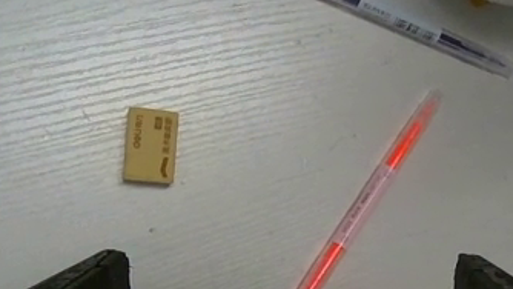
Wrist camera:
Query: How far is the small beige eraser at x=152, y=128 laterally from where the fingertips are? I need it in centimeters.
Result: That's 6.5 centimeters left.
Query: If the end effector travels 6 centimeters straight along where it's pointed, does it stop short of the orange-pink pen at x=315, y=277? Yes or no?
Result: yes
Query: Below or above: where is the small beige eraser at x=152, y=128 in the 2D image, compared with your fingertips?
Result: The small beige eraser at x=152, y=128 appears above the fingertips in the 2D image.
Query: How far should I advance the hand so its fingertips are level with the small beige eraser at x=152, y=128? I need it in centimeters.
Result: About 11.2 centimeters, forward only.
